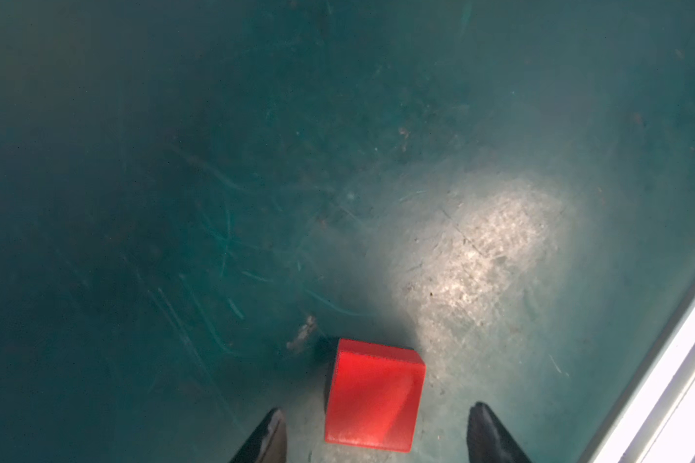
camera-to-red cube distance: 0.11 m
